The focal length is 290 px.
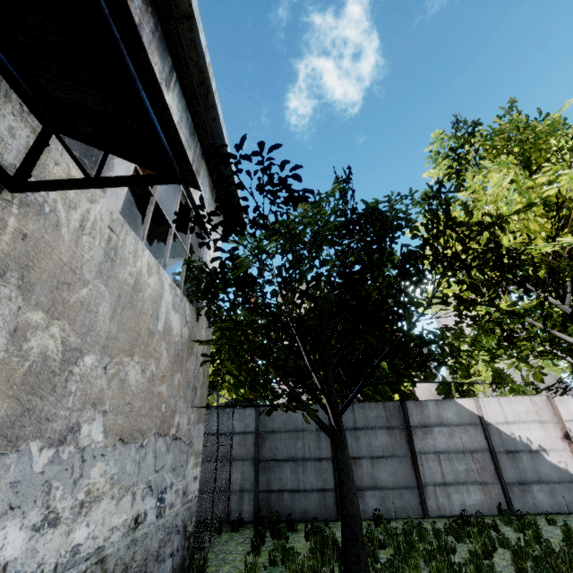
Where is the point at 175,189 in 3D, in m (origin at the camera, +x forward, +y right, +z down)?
(7.33, -2.85, -2.49)

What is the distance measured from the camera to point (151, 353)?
483 centimetres

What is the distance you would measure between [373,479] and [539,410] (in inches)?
279

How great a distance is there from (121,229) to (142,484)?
12.6 feet

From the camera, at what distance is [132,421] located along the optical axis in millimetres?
4188

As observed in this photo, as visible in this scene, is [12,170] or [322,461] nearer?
[12,170]

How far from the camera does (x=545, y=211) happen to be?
5219 millimetres

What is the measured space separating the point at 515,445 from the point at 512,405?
1.44m

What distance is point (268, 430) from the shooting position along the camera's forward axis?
1110 cm

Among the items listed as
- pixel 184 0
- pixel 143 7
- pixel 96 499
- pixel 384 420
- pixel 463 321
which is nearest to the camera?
pixel 96 499

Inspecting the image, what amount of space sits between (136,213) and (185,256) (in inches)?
191

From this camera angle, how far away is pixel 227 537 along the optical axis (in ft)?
28.0

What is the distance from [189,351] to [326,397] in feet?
10.8

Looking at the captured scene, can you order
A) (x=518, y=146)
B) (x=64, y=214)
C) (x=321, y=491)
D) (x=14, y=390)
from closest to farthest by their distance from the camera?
1. (x=14, y=390)
2. (x=64, y=214)
3. (x=518, y=146)
4. (x=321, y=491)

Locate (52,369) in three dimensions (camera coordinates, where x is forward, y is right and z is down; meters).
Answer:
(2.85, -2.33, 0.82)

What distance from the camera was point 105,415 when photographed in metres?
3.59

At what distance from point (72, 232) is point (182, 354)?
358 cm

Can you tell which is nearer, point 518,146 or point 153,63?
point 153,63

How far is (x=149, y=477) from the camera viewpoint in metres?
4.55

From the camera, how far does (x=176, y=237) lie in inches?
261

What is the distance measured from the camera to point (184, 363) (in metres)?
6.24

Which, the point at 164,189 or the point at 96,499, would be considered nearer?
the point at 96,499

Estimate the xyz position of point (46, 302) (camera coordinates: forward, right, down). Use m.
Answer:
(2.81, -2.36, 0.15)
